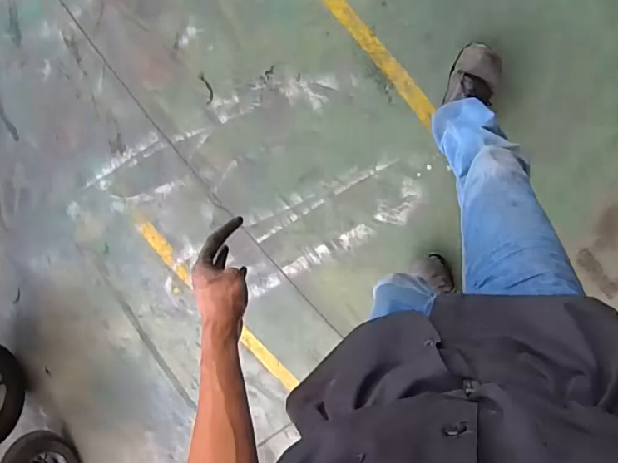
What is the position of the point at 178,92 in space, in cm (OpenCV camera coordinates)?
(-38.5, -39.5, 139.2)

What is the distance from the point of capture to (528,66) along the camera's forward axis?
1.194 m

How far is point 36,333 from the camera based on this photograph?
5.768 feet

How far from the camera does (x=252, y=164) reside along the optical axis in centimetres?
139.8

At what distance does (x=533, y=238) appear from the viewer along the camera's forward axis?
2.033 ft

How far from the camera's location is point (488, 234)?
2.238 ft

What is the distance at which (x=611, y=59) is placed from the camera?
1.138 metres

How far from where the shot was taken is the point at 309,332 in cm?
148.9

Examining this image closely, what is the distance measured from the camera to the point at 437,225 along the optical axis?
1.333 metres

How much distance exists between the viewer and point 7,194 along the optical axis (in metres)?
1.593
